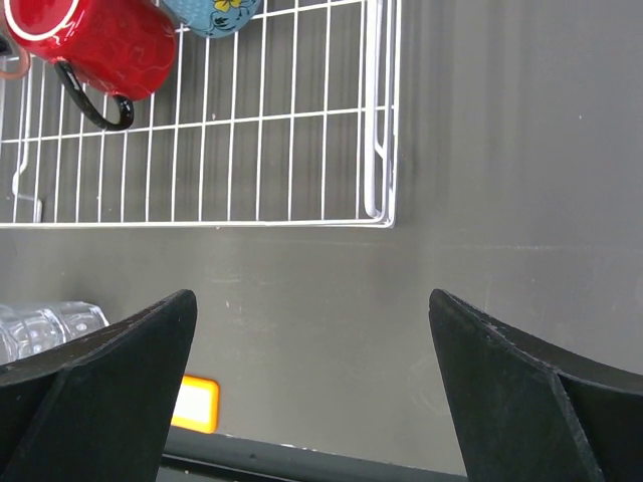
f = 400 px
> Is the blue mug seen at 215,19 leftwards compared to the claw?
yes
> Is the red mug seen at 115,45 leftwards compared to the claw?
yes
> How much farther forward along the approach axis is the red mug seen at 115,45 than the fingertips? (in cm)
around 21.9 centimetres
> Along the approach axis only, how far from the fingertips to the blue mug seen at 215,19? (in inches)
around 10.3 inches
